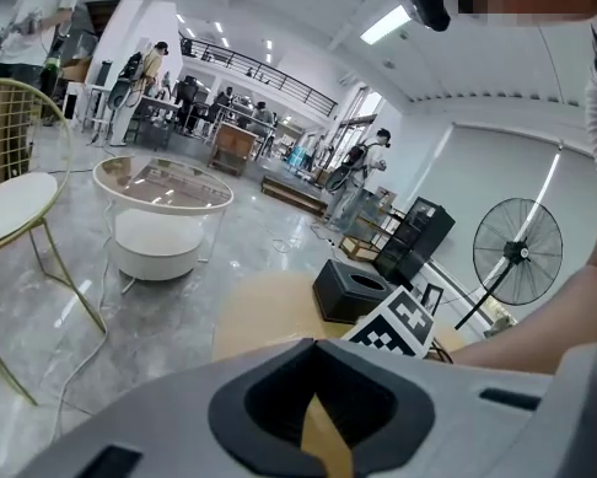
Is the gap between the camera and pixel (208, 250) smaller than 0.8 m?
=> no
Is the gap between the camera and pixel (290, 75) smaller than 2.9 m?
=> no
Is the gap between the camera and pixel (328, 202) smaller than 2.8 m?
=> no
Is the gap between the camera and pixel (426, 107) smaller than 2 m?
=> no
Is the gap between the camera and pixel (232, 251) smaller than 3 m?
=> yes
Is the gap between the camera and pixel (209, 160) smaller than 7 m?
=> yes
